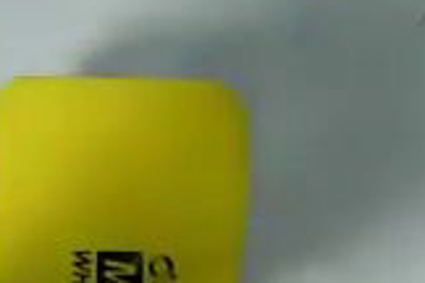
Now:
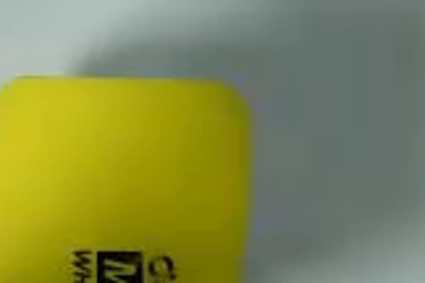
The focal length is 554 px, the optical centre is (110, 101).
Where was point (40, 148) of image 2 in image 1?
moved
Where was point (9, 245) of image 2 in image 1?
moved
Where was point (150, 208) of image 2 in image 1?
moved
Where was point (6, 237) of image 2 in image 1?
moved
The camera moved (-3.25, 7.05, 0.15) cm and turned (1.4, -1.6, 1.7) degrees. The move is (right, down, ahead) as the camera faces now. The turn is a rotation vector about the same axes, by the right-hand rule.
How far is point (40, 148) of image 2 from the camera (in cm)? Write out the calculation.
Match in image 1: it moved, so can't triangulate
Estimated depth ≈ 9.3 cm
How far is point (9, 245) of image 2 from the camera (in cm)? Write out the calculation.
Match in image 1: it moved, so can't triangulate
Estimated depth ≈ 9.2 cm
